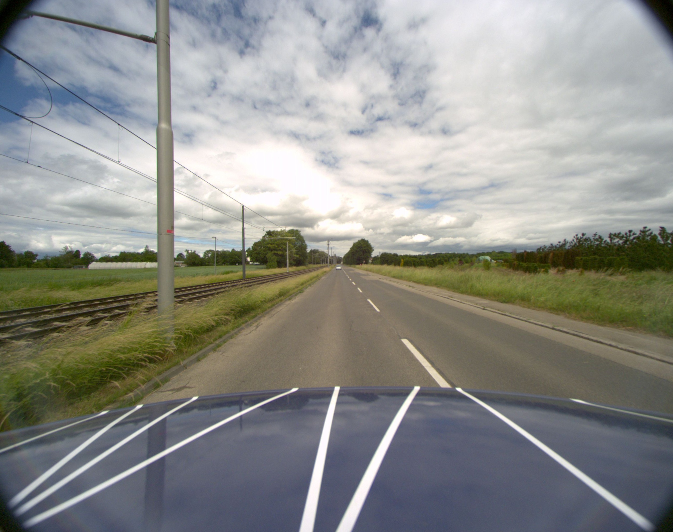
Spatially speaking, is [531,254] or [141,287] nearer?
[141,287]

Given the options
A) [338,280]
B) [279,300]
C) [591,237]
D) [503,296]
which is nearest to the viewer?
[503,296]

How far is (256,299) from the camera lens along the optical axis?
7.78 meters

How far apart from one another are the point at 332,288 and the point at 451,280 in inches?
337

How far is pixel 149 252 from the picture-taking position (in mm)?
3716

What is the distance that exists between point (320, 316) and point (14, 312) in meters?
13.9

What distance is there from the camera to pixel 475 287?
11.8m

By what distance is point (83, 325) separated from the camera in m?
7.78

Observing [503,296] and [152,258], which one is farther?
[503,296]

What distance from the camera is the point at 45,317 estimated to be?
8579 mm

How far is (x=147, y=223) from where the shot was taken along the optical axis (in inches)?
143

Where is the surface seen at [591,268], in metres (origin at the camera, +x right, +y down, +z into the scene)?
(25.04, -0.02, 23.33)

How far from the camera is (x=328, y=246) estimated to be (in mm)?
67060

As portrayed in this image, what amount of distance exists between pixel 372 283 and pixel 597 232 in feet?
112

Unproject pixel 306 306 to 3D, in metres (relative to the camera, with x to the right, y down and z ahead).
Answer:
(-1.36, 1.61, 10.17)

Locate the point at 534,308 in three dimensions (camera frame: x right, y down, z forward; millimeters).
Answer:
(6612, 1337, 7952)

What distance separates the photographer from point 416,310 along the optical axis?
8.72 m

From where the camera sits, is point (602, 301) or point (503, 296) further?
point (503, 296)

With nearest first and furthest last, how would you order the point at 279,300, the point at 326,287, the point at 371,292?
the point at 279,300
the point at 371,292
the point at 326,287

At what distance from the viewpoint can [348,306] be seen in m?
9.87

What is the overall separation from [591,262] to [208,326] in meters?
33.4

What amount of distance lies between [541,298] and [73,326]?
628 inches

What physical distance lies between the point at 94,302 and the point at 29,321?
398 centimetres
